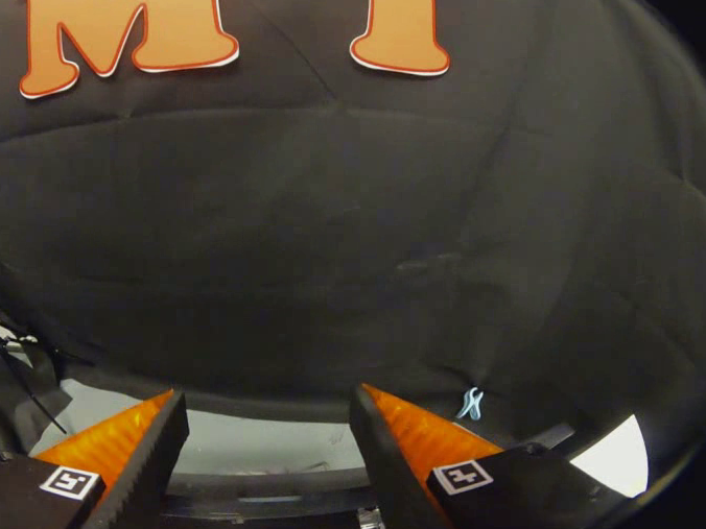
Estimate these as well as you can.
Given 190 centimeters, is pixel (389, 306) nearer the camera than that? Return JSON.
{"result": true}
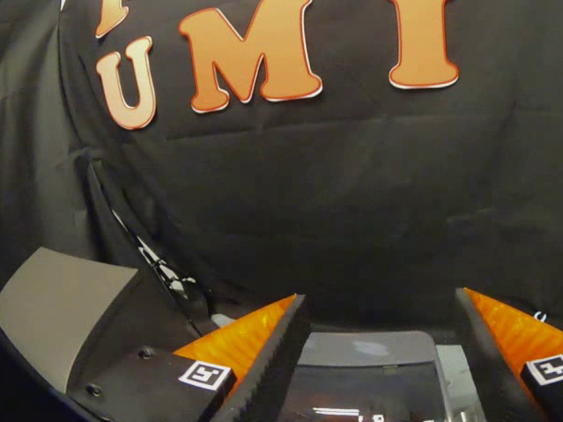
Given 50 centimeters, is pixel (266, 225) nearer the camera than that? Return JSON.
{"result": false}
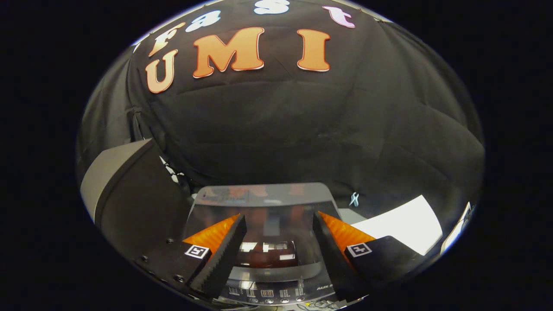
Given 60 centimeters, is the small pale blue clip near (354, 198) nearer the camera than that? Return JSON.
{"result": false}
